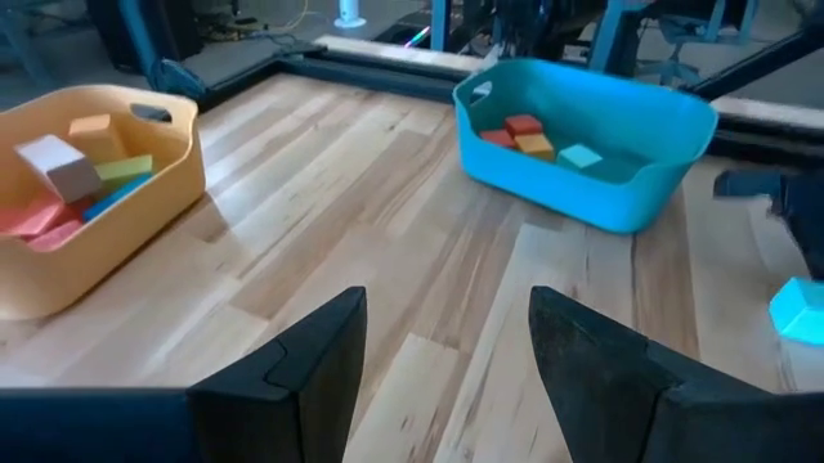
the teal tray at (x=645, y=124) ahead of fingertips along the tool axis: 32.1 centimeters.
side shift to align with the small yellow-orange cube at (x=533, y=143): Right: 10.4 centimeters.
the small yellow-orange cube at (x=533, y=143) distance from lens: 40.3 centimeters.
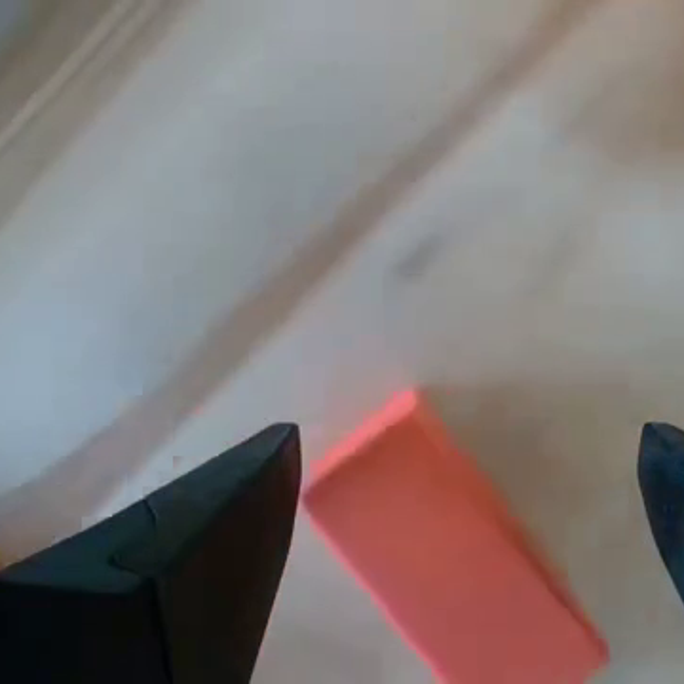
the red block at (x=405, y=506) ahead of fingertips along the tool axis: 1.6 centimeters.
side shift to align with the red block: Left: 1.3 centimeters.
